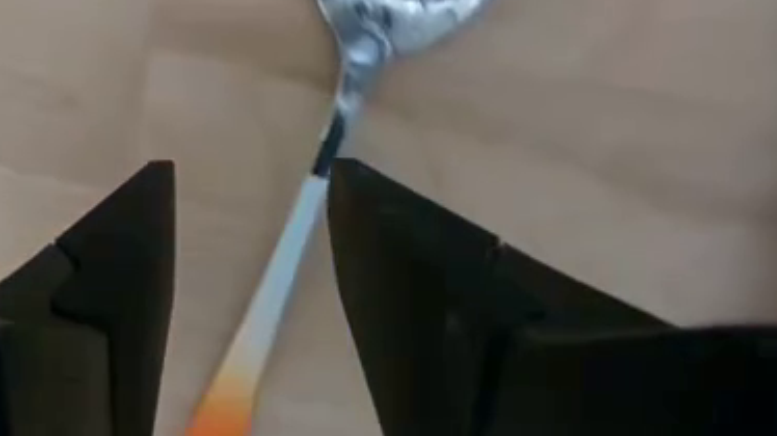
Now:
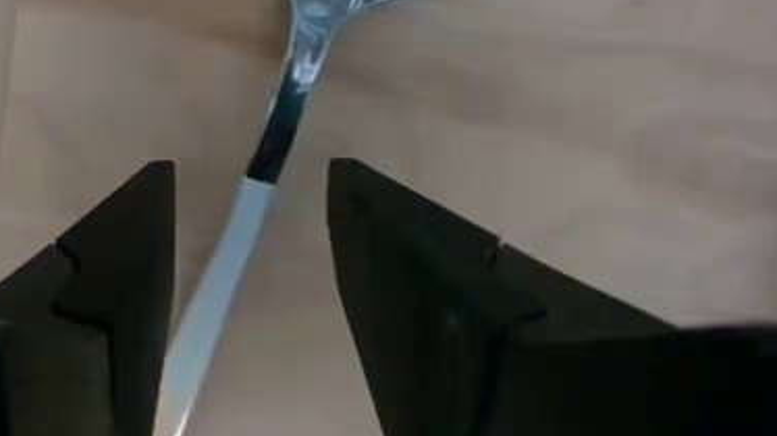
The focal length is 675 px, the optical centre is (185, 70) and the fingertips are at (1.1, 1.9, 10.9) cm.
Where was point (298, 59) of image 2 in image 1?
[345, 90]
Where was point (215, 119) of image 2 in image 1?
[287, 135]
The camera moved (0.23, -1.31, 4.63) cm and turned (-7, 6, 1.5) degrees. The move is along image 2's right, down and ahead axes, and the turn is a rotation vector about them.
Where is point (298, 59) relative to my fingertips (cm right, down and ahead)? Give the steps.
Match in image 1: (345, 90)
Lens distortion: small
With the camera's turn undone = (345, 90) rotated by (7, -6, -1.5) degrees = (272, 4)
Shift in y = 4 - 59 = -55 px
Pixels from centre = 4 - 70 = -66 px
Depth = (focal length * move down - pixels from centre * move ahead) / shift = (675 * (-1.31) - (-66) * 4.63) / (-55) = (-884.25 - (-305.58)) / (-55) = -578.67 / (-55) = 10.5 cm
Right of the camera = (x - centre x) * depth / focal length = (298 - 185) * 10.5 / 675 = 1.8 cm
Down from the camera = (y - centre y) * depth / focal length = (59 - 70) * 10.5 / 675 = -0.2 cm
From the fingertips = (right, down, depth) - fingertips = (1.8, -0.2, 10.5) - (1.1, 1.9, 10.9) = (0.7, -2.1, -0.4) cm
Between the fingers? no
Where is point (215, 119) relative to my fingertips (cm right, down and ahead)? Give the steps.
Match in image 1: (287, 135)
Lens distortion: small
With the camera's turn undone = (287, 135) rotated by (7, -6, -1.5) degrees = (216, 50)
Shift in y = 50 - 119 = -69 px
Pixels from centre = 50 - 70 = -20 px
Depth = (focal length * move down - pixels from centre * move ahead) / shift = (675 * (-1.31) - (-20) * 4.63) / (-69) = (-884.25 - (-92.6)) / (-69) = -791.65 / (-69) = 11.5 cm
Right of the camera = (x - centre x) * depth / focal length = (215 - 185) * 11.5 / 675 = 0.5 cm
Down from the camera = (y - centre y) * depth / focal length = (119 - 70) * 11.5 / 675 = 0.8 cm
From the fingertips = (right, down, depth) - fingertips = (0.5, 0.8, 11.5) - (1.1, 1.9, 10.9) = (-0.6, -1.1, 0.6) cm
Between the fingers? maybe
